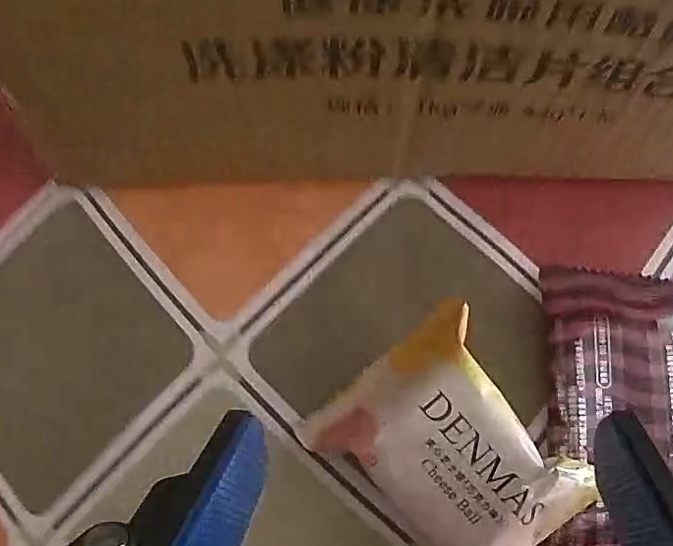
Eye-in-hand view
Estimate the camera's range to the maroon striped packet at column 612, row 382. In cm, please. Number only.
14.1
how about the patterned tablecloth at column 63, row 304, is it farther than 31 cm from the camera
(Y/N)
N
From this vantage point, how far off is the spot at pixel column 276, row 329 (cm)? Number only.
15.6
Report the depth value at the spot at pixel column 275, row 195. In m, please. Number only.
0.171
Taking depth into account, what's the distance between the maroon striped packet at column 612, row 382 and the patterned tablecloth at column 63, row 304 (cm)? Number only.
15.0
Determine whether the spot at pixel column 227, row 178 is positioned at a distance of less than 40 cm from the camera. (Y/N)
Y
